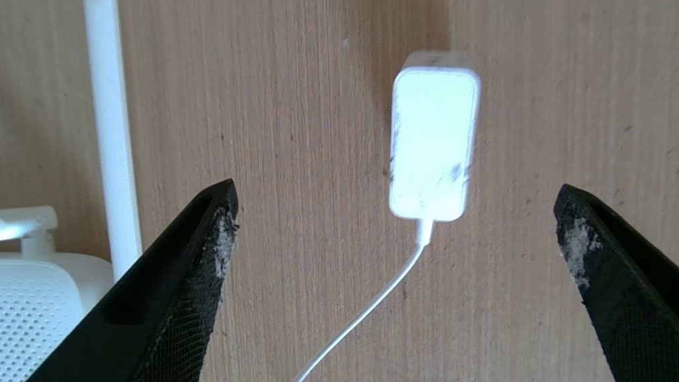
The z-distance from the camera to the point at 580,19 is 8 inches.
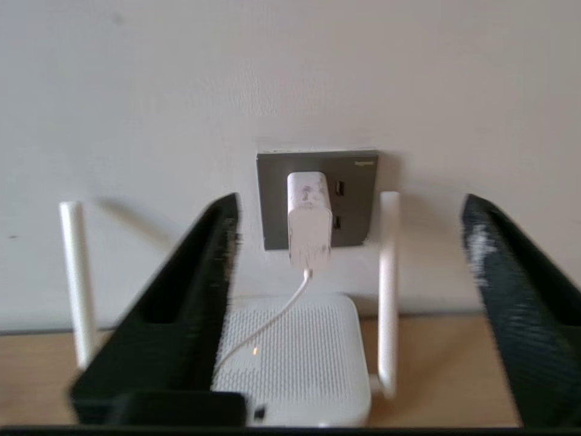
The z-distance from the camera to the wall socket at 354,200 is 12 inches.
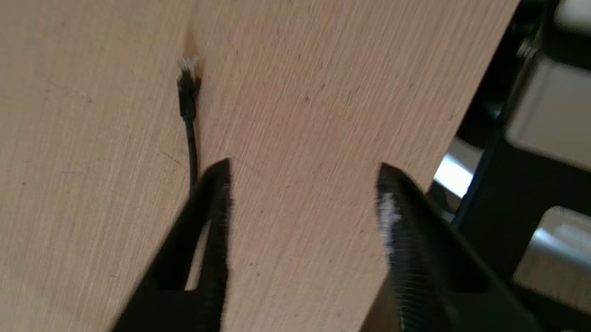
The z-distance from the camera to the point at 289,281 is 12 inches.
